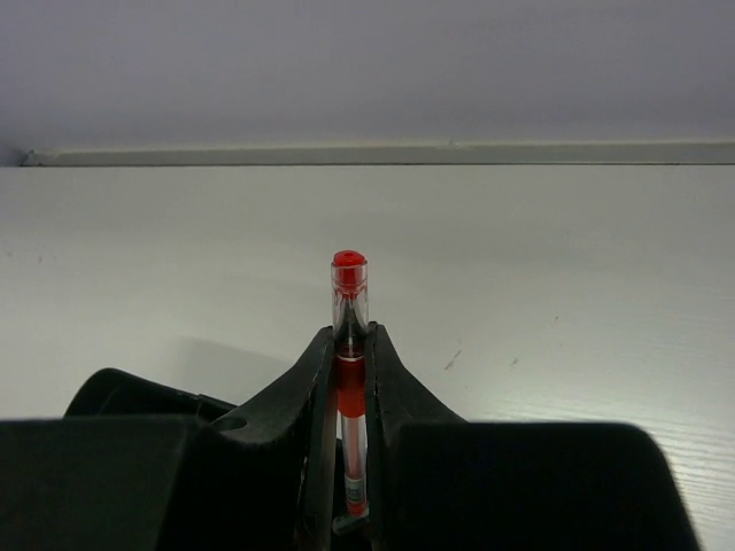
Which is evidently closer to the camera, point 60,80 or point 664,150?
point 664,150

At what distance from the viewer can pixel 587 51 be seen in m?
0.344

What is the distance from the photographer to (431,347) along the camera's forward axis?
34.0cm

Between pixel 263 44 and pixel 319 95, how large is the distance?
0.223 feet

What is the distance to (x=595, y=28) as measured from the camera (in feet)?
1.073

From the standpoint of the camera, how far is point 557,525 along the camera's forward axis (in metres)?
0.029

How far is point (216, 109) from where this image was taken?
1.597 feet

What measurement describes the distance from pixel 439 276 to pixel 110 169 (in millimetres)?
456

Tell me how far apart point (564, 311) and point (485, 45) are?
217mm

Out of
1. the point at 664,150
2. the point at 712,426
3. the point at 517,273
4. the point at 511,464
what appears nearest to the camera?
the point at 511,464

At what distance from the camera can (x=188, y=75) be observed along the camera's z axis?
1.476 ft

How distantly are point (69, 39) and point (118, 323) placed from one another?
0.928 ft

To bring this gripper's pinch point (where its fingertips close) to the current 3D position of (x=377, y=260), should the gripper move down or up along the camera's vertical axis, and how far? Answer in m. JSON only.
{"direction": "up", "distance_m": 0.036}

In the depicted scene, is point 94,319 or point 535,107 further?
point 94,319

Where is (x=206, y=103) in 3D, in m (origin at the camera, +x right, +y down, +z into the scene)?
(-0.175, -0.187, 0.481)

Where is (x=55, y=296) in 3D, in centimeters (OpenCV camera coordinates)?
(-33.0, 1.9, 47.2)

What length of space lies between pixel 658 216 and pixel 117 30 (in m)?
0.500

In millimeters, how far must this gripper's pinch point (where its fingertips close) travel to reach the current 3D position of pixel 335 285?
30

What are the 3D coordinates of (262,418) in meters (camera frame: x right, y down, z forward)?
(-0.018, 0.024, 0.077)

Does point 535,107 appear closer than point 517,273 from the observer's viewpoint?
No

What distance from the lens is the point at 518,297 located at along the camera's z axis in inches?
13.53

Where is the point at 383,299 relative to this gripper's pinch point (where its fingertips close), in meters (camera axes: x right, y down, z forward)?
(0.016, -0.003, 0.224)

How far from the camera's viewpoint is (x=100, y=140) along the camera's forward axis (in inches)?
22.74

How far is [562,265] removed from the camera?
1.142 ft

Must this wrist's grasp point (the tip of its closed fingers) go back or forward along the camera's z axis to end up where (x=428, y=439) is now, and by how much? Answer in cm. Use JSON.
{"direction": "back", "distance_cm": 11.7}

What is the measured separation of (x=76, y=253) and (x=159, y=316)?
165 mm

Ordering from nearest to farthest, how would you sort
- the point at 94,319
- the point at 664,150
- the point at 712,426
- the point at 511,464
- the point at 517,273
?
the point at 511,464 → the point at 712,426 → the point at 517,273 → the point at 664,150 → the point at 94,319
